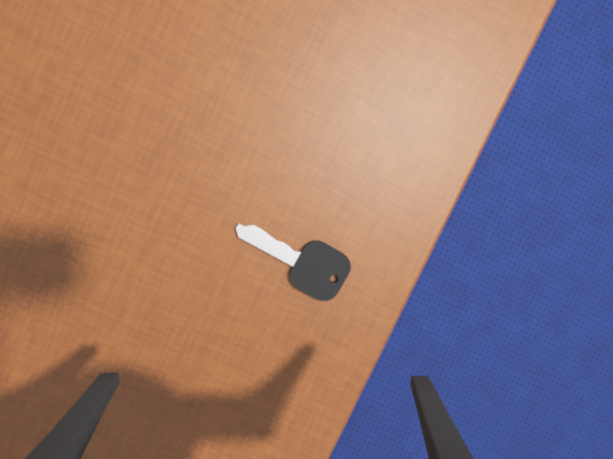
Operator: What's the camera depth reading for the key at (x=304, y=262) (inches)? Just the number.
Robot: 8.4
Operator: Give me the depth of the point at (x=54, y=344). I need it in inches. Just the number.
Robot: 8.2
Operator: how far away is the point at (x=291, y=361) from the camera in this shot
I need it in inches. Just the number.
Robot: 8.7
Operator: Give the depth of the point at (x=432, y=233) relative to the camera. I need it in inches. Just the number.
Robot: 8.7
